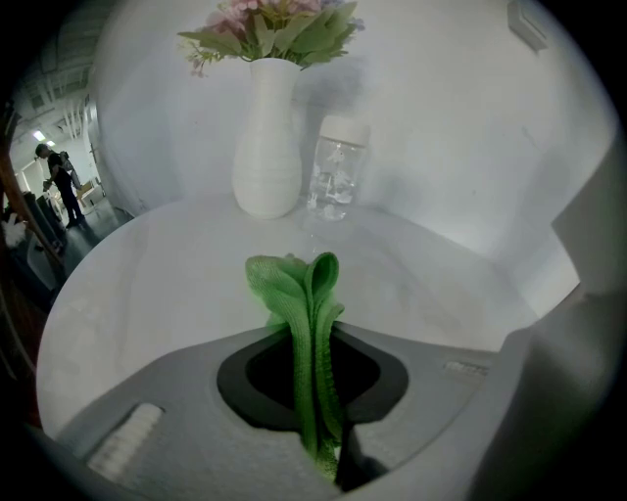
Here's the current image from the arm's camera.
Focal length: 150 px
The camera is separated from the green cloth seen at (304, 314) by 0.094 metres.
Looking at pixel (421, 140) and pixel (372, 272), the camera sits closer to pixel (372, 272).
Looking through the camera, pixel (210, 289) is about 0.123 metres away.
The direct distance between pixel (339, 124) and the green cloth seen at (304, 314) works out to 0.203 metres.
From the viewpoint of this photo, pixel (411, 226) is 0.281 metres away.
